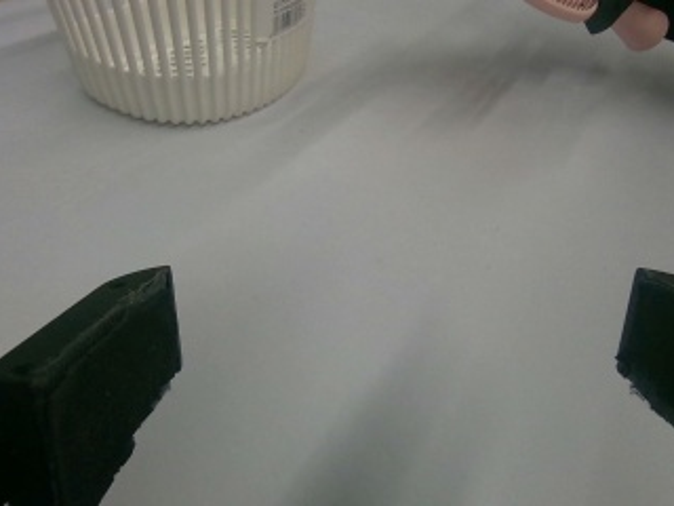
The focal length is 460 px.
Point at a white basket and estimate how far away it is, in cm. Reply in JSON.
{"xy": [161, 81], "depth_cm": 23.1}
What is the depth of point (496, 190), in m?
0.266
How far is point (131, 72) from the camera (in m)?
0.227
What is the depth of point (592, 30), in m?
0.308
